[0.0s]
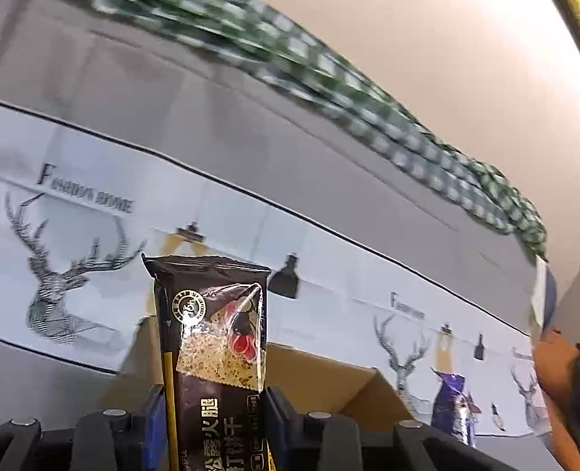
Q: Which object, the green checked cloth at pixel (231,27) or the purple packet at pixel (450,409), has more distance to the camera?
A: the green checked cloth
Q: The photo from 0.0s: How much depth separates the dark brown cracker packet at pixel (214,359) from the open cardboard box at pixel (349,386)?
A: 0.310 meters
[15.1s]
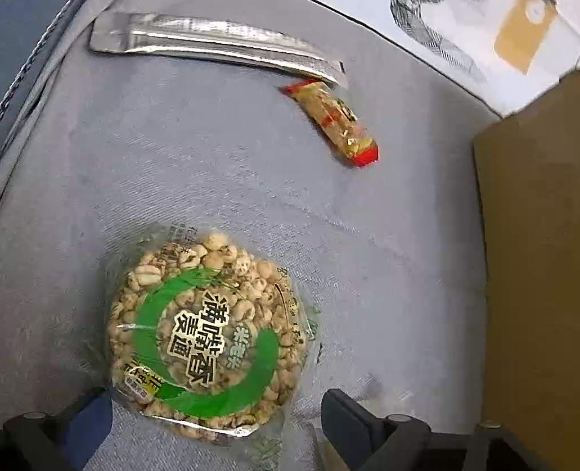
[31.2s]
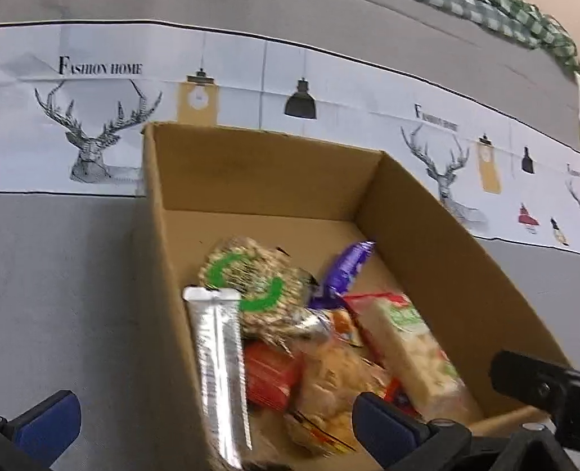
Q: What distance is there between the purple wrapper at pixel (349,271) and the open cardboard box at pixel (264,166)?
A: 0.147 meters
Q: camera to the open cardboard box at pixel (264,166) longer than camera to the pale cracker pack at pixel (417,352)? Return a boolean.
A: true
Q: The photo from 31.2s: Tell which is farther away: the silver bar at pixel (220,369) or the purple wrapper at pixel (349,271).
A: the purple wrapper
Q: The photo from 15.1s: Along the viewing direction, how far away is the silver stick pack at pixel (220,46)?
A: 0.233 meters
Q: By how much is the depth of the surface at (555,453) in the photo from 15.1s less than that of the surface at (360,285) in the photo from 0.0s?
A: 0.562 meters
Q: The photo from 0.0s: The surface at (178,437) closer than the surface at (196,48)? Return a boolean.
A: true
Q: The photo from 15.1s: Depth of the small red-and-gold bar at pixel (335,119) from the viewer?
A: 0.246 meters
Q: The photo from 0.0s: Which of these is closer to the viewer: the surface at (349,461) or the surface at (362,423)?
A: the surface at (349,461)
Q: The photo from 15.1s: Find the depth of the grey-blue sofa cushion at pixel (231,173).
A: 0.210 meters
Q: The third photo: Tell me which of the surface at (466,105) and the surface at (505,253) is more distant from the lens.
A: the surface at (466,105)
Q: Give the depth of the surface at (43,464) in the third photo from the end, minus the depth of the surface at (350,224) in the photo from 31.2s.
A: -0.475 meters
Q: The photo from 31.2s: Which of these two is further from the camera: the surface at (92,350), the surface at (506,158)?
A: the surface at (506,158)
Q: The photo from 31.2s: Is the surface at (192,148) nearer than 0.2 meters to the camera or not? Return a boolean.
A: false
